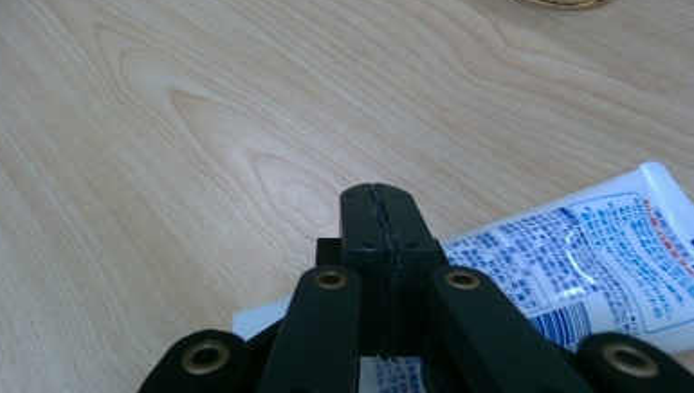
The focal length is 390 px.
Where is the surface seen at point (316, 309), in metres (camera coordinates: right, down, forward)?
(-0.005, 0.018, 0.063)

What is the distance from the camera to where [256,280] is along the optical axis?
138 millimetres

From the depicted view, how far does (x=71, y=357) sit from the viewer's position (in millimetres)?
130

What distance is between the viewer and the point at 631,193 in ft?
0.44

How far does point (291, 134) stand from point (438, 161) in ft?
0.20

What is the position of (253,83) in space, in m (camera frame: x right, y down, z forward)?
(-0.043, -0.052, 0.179)

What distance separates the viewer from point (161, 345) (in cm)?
13.0

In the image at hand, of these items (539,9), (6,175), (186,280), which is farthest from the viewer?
(539,9)

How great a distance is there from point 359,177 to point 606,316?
9.0cm

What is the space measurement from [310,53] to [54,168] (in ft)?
0.41

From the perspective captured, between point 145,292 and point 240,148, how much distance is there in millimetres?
66

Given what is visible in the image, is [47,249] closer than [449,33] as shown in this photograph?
Yes

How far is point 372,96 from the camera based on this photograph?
0.564 ft

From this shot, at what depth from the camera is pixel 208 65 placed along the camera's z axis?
0.609 feet

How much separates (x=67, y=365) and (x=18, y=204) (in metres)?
0.07

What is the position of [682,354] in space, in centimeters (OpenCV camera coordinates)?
(10.2, 4.8, 12.1)

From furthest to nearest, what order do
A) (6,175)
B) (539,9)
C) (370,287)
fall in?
1. (539,9)
2. (6,175)
3. (370,287)

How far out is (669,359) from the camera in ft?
0.18

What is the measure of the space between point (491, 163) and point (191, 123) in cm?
12.7

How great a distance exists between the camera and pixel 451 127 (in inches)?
6.40

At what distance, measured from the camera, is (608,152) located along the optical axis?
0.15m

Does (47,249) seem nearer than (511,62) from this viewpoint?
Yes

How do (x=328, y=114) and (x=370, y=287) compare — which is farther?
(x=328, y=114)
